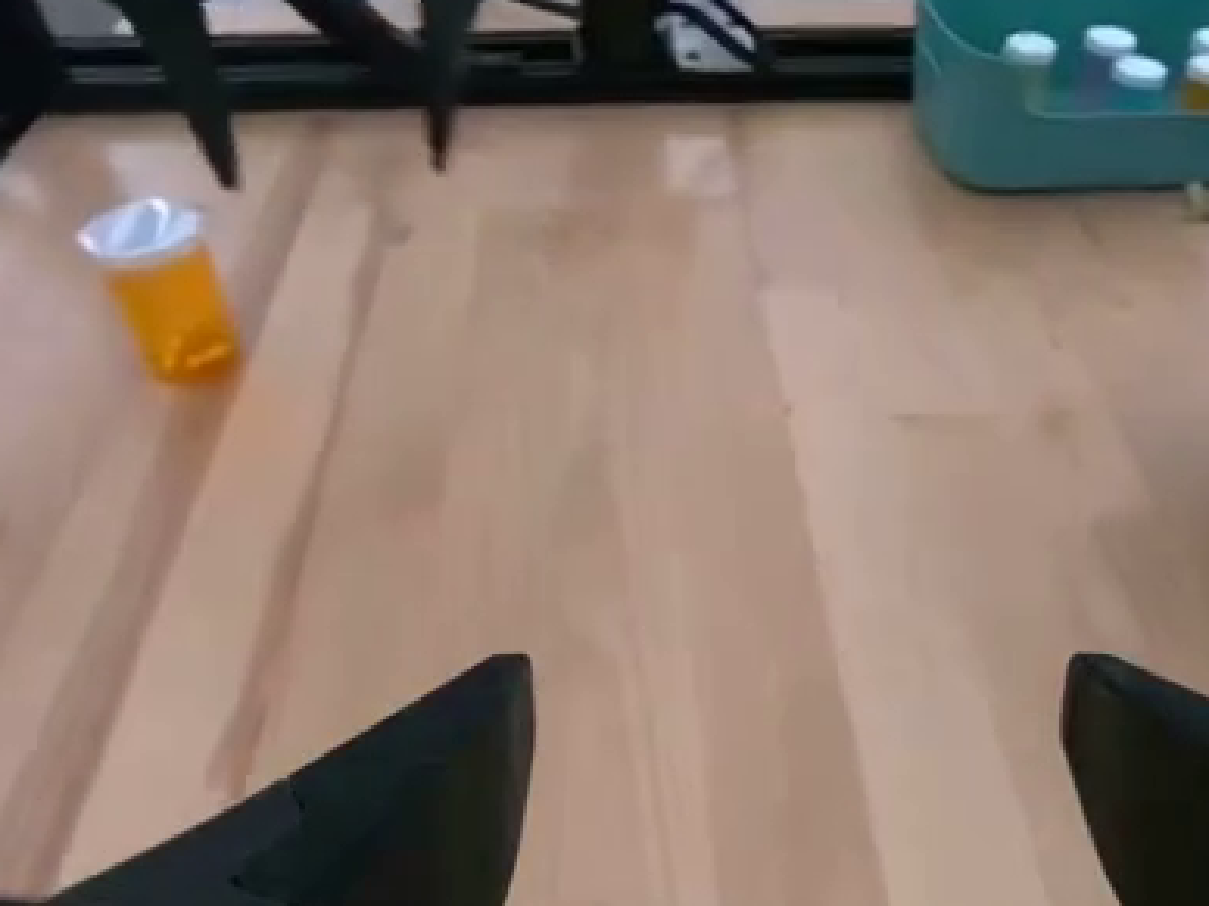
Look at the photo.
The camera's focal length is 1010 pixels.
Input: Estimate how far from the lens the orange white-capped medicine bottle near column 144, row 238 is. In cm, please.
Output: 40
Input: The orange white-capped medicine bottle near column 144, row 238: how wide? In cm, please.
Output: 4
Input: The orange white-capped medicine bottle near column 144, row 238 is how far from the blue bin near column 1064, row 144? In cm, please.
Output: 44
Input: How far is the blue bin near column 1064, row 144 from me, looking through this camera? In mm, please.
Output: 533
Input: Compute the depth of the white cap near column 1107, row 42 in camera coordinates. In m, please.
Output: 0.54
